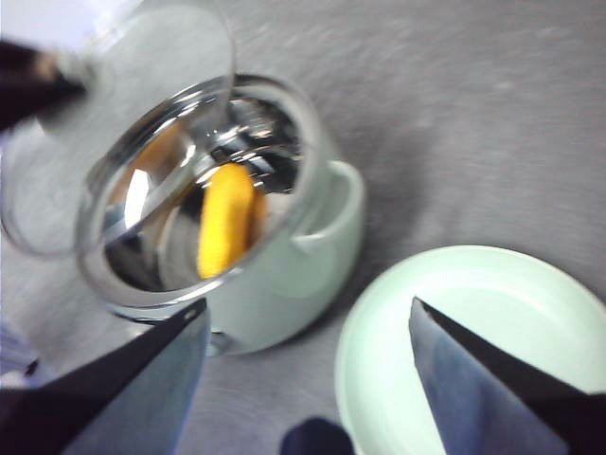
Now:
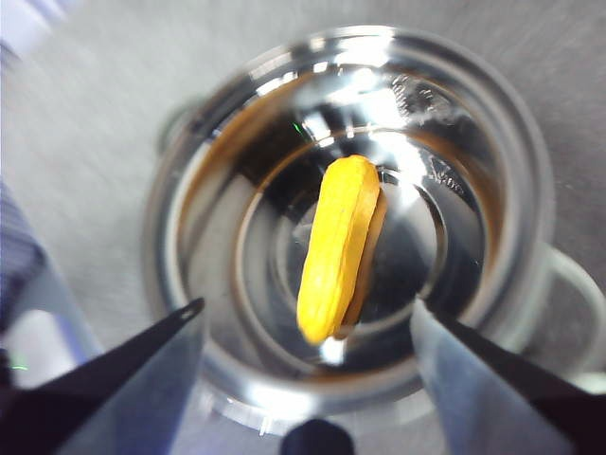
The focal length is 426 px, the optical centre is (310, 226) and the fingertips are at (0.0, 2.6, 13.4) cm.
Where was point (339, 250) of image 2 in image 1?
[223, 220]
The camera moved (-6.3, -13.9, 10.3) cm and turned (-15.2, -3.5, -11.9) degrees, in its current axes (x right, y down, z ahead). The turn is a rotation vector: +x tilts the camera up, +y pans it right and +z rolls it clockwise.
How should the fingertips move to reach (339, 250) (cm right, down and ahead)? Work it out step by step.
In image 1: (223, 220)
Lens distortion: small
Without the rotation = (223, 220) rotated by (15.2, 3.5, 11.9) degrees = (262, 89)
Shift in y = 89 − 250 = -161 px
Pixels from centre = 89 − 226 = -137 px
Depth = (focal length × move down − pixels from centre × move ahead) ÷ shift = (426 × (-13.9) − (-137) × 10.3) ÷ (-161) = (-5921.4 − (-1411.1)) ÷ (-161) = -4510.3 ÷ (-161) = 28.0 cm
Right of the camera = (x − centre x) × depth ÷ focal length = (339 − 310) × 28.0 ÷ 426 = 1.9 cm
Down from the camera = (y − centre y) × depth ÷ focal length = (250 − 226) × 28.0 ÷ 426 = 1.6 cm
Offset = (right, down, depth) − fingertips = (1.9, 1.6, 28.0) − (0.0, 2.6, 13.4) = (1.9, -1.0, 14.6) cm
Between the fingers? no
